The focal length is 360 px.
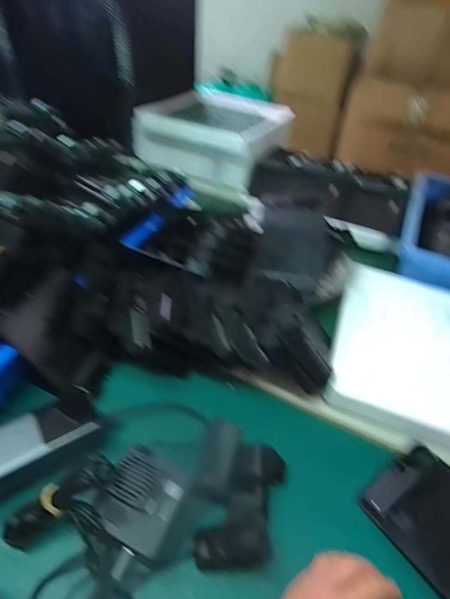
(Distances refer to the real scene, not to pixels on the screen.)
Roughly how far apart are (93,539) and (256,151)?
781 mm

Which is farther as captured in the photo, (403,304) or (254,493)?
(403,304)

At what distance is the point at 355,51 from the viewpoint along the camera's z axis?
1966 mm

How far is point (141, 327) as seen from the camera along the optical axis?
0.412m

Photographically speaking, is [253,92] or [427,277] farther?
[253,92]

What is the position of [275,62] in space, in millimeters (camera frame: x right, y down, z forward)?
(282, -1332, 2021)

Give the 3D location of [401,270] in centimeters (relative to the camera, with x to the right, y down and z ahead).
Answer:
(31.7, -5.2, 64.8)

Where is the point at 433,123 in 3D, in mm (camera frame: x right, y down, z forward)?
(966, -818, 1667)

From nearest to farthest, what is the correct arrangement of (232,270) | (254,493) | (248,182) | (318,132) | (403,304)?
(254,493)
(232,270)
(403,304)
(248,182)
(318,132)

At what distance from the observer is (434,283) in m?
0.629

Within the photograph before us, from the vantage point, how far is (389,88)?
5.667ft

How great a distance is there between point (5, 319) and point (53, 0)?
885mm

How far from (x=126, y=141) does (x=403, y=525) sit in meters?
0.978

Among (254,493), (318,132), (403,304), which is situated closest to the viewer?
(254,493)

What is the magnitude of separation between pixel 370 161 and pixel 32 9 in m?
1.576

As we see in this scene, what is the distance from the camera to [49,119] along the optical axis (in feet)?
2.270

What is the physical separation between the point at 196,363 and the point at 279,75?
6.736 ft

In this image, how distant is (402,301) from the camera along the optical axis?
594 millimetres

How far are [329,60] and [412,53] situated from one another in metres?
0.495

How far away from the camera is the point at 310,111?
83.73 inches

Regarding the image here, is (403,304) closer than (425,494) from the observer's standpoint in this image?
No

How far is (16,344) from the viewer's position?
38.1 cm

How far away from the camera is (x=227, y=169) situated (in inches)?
34.70
